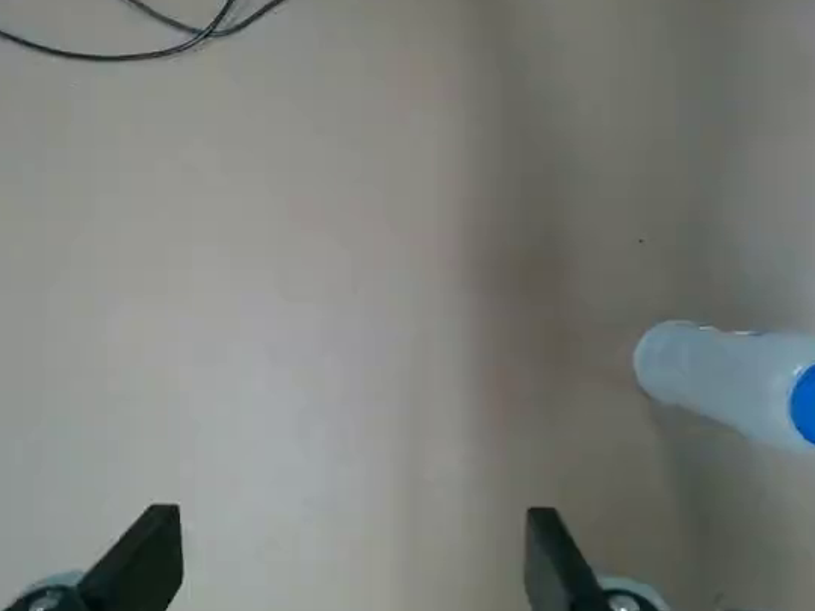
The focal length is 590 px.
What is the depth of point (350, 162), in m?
0.61
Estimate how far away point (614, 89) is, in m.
0.60
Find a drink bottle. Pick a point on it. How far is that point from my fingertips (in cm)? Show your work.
Where the fingertips would meet: at (357, 516), depth: about 15.6 cm
Drink bottle: at (749, 384), depth: about 43.0 cm
Forward = object depth - fingertip depth = 43.0 - 15.6 = 27.4 cm
Right of the fingertips: about 27.5 cm
Down from the fingertips: about -0.7 cm
Straight-line distance = sqrt(forward^2 + right^2 + down^2) = sqrt(27.4^2 + 27.5^2 + (-0.7)^2) = 38.8 cm
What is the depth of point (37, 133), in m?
0.61
